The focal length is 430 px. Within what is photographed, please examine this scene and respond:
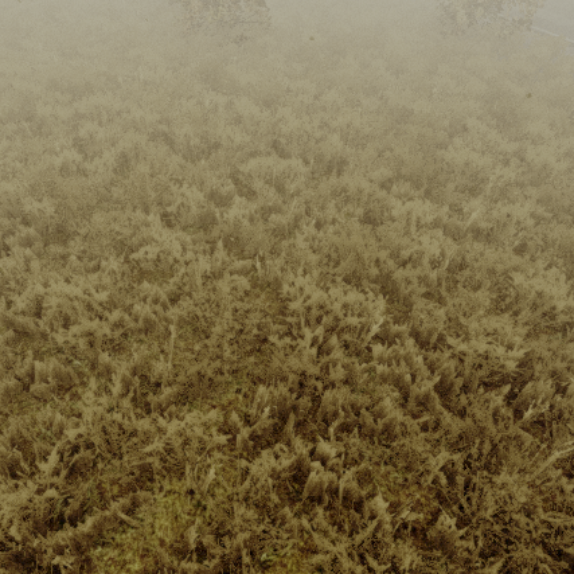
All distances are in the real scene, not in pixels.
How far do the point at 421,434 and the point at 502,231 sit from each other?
382 cm

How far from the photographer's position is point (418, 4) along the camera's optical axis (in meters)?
16.2

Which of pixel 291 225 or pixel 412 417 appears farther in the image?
pixel 291 225

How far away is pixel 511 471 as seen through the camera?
3.35m

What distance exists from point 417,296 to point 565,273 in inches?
70.2

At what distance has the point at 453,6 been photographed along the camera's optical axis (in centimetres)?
1269

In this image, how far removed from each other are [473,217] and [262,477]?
436cm

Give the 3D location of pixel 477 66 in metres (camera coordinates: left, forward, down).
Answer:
(-4.81, 10.71, -5.62)

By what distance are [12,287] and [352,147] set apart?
5.65 metres

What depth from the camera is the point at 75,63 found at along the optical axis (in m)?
8.88

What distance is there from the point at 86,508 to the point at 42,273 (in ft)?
7.32

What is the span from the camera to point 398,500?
351 centimetres

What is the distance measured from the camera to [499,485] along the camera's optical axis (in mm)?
3075

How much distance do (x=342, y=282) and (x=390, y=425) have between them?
4.67 ft

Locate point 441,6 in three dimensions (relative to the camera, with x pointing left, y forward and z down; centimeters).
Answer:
(-513, 1380, -938)

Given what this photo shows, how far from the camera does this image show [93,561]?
2.98 meters

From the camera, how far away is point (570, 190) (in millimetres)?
6541

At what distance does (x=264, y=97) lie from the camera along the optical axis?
8207 mm

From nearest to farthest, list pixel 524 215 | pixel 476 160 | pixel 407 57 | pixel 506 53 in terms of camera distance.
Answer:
pixel 524 215
pixel 476 160
pixel 407 57
pixel 506 53

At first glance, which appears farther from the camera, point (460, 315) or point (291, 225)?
point (291, 225)

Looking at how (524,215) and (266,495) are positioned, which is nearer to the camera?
(266,495)

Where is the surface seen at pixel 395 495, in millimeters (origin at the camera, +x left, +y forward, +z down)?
(-819, 3534, 1573)

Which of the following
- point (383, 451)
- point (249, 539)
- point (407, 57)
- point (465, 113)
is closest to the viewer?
point (249, 539)
